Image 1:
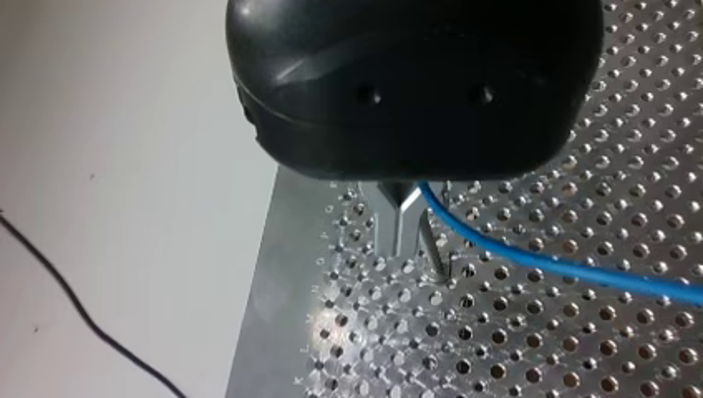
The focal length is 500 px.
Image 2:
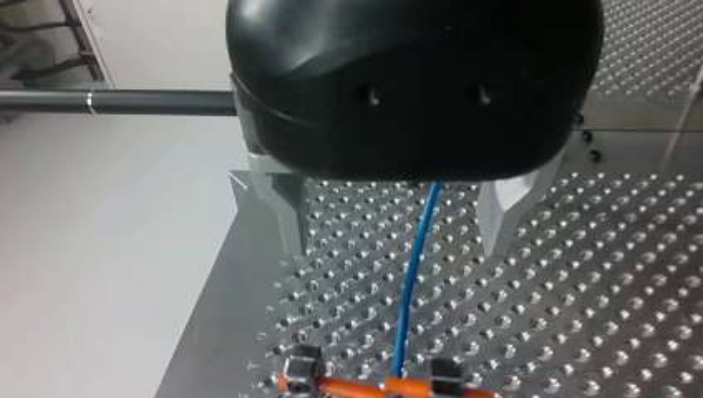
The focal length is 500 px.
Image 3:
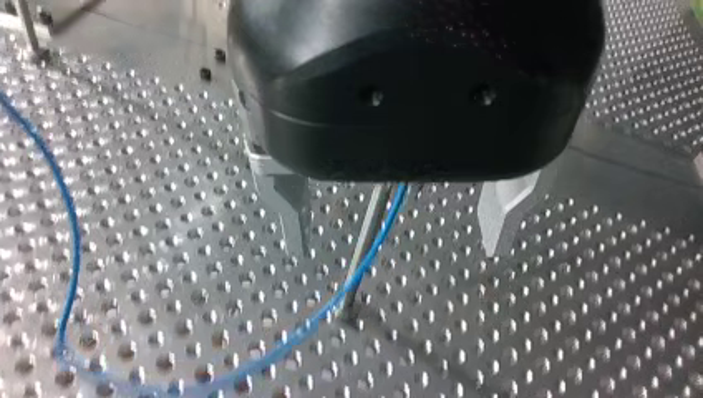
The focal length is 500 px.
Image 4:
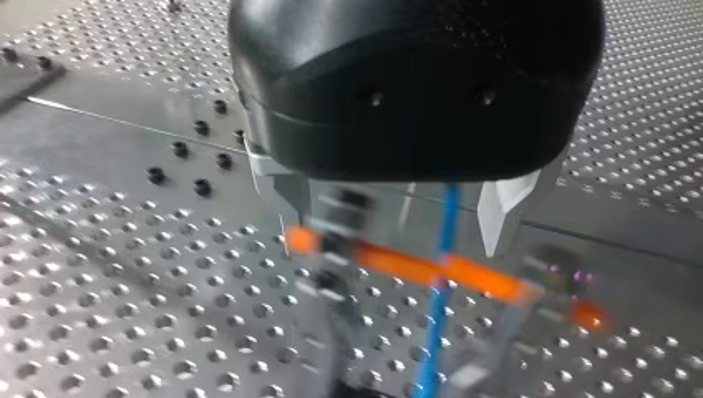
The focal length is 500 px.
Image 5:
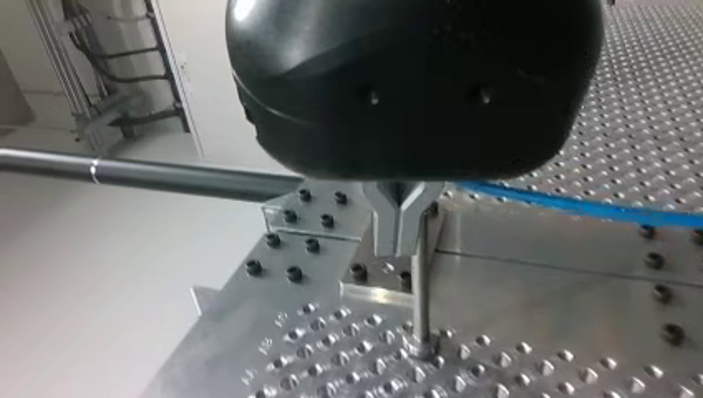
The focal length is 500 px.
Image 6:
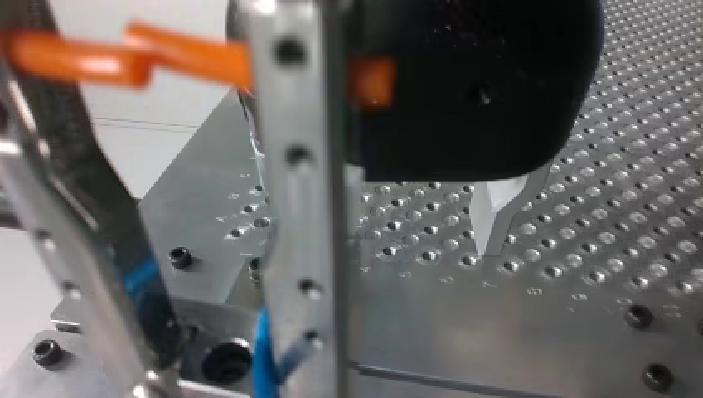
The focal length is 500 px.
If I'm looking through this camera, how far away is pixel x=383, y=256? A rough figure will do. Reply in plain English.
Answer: Close to 254 mm.
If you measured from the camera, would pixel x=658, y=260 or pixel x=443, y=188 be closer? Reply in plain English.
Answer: Pixel x=658, y=260 is the nearer one.
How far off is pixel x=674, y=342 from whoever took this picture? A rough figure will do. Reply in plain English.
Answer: 215 mm.
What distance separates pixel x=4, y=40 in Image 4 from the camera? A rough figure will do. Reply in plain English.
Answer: Looks like 419 mm.
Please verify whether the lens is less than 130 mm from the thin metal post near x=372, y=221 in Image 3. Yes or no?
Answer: No.
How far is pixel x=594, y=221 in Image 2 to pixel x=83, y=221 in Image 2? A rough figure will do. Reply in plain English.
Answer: 1512 mm
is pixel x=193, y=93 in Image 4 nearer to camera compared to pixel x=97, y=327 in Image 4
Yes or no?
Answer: No.
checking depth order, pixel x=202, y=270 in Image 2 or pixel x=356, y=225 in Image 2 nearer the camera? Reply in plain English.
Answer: Looks like pixel x=356, y=225 in Image 2.
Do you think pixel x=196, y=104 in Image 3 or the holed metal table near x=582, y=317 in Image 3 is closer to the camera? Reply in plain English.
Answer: The closer one is the holed metal table near x=582, y=317 in Image 3.
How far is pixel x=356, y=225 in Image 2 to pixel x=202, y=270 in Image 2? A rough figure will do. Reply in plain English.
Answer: Roughly 1048 mm.
